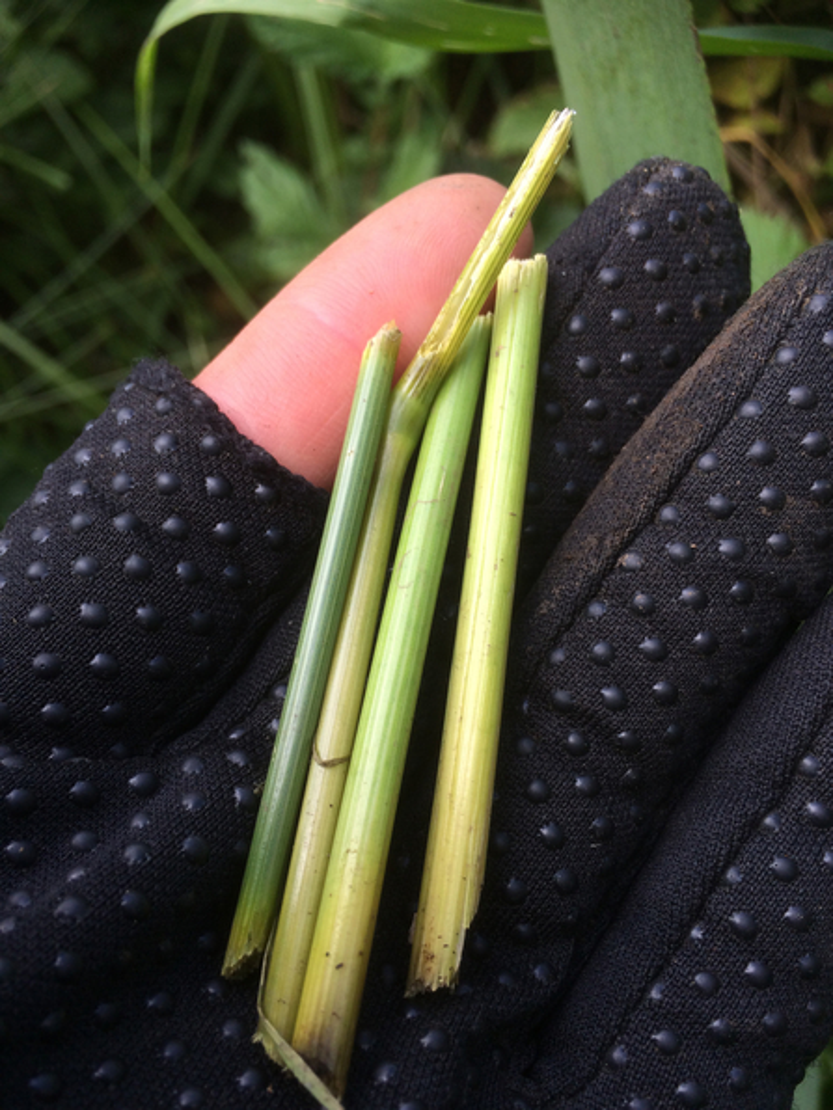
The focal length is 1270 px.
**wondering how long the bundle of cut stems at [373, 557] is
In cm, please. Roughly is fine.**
10 cm

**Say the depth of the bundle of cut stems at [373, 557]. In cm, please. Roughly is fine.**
14 cm

